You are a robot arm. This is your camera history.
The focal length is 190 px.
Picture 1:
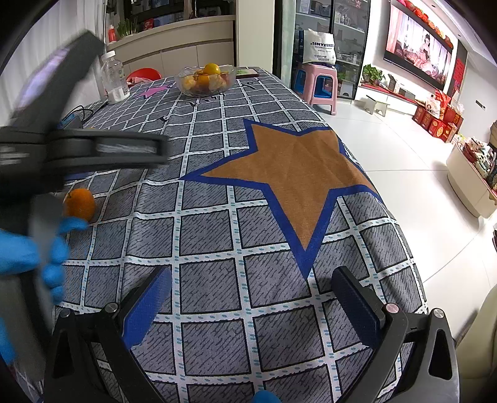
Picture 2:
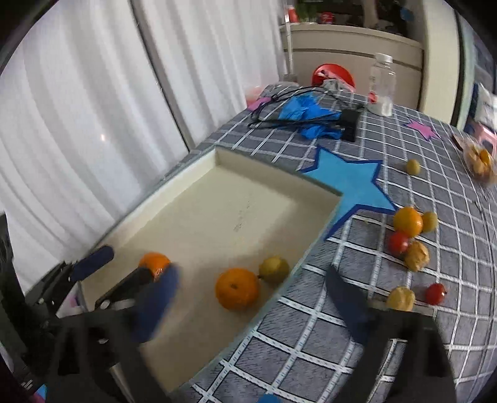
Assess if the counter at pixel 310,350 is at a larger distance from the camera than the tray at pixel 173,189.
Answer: No.
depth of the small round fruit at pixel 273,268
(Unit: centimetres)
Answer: 15.2 centimetres.
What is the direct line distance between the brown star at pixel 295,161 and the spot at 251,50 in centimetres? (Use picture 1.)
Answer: 141.9 centimetres.
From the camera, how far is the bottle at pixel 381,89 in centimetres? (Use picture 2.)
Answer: 29.7 centimetres.
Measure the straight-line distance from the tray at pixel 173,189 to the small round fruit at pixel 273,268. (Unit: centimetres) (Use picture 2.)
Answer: 19.0 centimetres.
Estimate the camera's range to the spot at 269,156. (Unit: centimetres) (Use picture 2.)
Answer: 29.5 centimetres.
